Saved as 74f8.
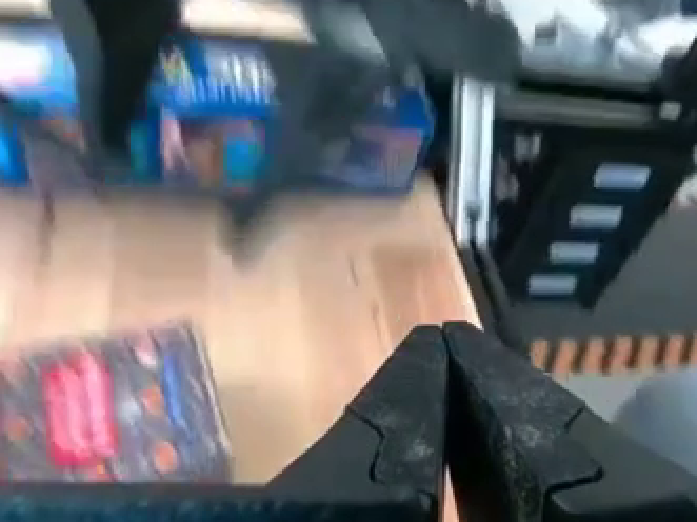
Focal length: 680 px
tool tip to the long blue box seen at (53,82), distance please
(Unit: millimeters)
283 mm
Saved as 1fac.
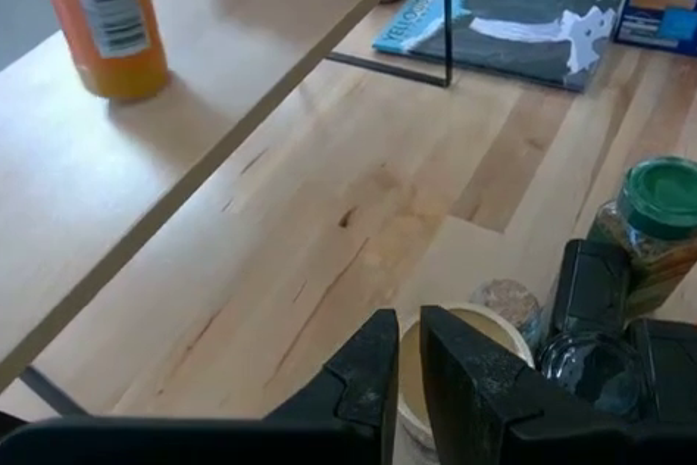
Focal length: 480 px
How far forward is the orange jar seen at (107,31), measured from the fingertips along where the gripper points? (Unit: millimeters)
167 mm
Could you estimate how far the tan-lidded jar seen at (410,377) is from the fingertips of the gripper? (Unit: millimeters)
89 mm
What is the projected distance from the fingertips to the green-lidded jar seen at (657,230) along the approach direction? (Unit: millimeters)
119 mm
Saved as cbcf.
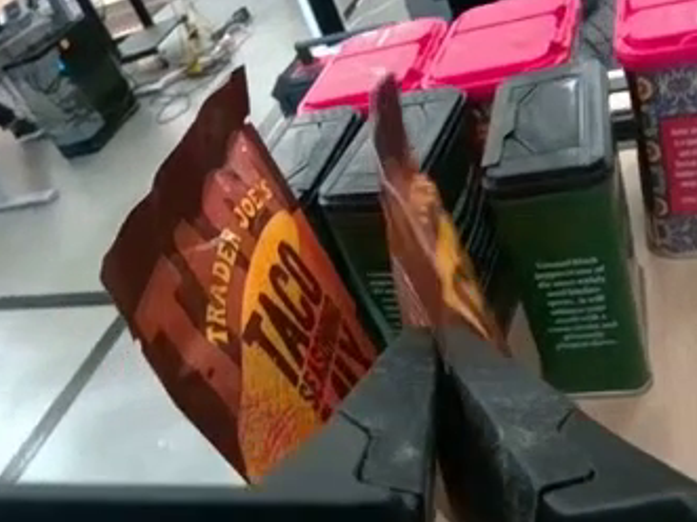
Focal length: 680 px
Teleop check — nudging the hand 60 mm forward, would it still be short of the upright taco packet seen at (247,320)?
No
